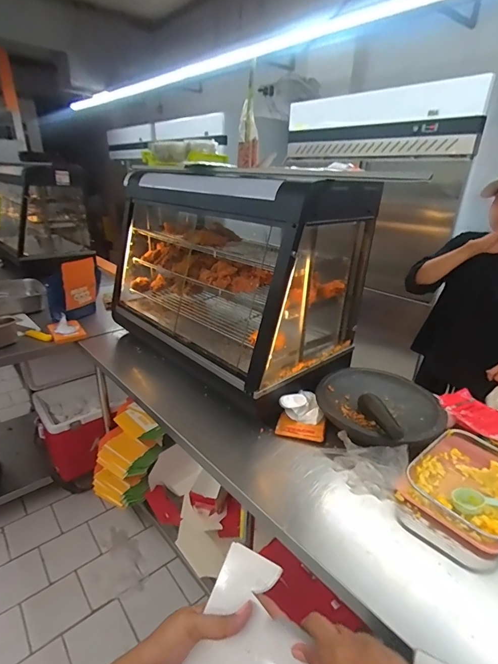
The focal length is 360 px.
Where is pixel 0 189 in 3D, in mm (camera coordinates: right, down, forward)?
(-1518, -870, 2194)

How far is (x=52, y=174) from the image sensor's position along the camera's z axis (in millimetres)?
1923

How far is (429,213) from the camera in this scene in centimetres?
205.9

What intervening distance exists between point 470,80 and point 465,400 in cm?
137.9

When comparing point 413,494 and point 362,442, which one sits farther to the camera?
point 362,442

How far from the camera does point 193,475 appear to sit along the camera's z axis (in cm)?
137.2

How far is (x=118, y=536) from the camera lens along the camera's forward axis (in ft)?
4.760

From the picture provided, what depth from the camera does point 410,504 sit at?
0.774 m

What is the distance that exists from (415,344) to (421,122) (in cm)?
107.7

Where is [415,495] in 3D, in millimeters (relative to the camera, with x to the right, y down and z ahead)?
(358, 351, 772)

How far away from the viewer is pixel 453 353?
1.234m

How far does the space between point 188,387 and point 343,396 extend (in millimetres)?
536

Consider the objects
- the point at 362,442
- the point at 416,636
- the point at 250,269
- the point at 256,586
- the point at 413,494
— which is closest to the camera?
the point at 256,586

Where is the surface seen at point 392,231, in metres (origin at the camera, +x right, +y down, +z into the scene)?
(0.831, -0.583, 2.128)

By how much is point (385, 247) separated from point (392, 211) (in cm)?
21.9

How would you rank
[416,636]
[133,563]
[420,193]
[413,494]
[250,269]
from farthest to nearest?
1. [420,193]
2. [133,563]
3. [250,269]
4. [413,494]
5. [416,636]

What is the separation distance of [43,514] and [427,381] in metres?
1.668

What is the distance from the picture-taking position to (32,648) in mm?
1122

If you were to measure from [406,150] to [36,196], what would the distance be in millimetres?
1970

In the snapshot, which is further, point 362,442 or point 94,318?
point 94,318

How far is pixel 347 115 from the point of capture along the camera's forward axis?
6.472 ft

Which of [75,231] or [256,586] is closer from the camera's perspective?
[256,586]

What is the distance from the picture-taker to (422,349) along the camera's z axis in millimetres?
1345
